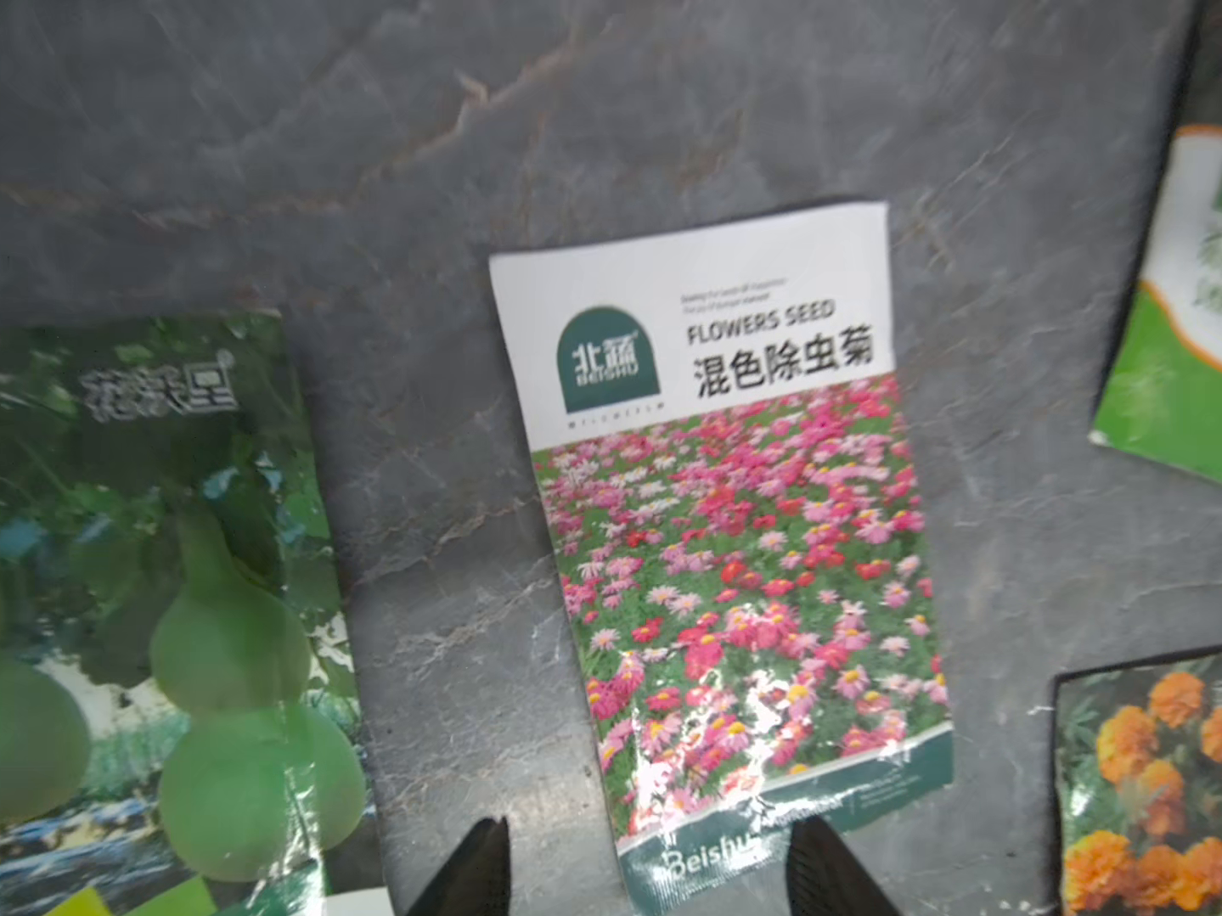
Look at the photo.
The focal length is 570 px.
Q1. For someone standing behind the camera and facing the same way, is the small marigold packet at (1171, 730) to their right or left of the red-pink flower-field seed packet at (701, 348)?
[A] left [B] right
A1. B

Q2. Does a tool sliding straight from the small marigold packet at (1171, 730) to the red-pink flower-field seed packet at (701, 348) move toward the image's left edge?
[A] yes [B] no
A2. A

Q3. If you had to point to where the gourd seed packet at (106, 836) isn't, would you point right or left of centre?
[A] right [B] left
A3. A

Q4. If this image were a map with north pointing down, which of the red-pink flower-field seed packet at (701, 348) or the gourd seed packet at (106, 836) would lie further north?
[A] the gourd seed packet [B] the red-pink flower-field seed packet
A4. A

